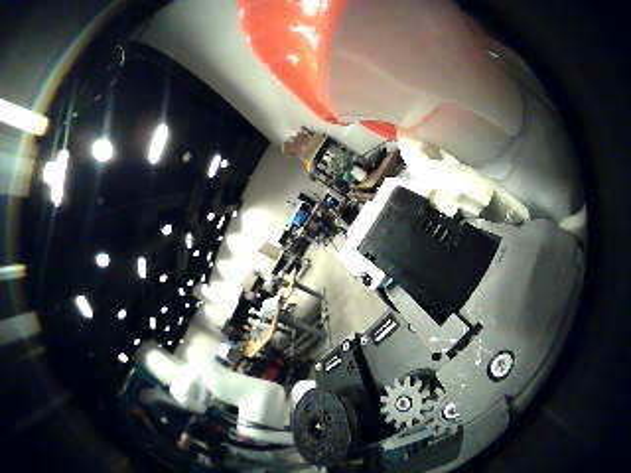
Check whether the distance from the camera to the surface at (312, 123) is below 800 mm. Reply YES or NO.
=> NO
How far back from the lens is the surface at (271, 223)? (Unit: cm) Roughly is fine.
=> The camera is 605 cm from the surface at (271, 223).
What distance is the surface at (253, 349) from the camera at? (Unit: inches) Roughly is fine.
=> 60 in or so.
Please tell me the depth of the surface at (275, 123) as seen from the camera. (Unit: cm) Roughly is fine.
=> It's roughly 249 cm from the lens.
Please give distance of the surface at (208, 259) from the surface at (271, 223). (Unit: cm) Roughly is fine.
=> roughly 347 cm
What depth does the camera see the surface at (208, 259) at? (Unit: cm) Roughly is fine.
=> 590 cm.
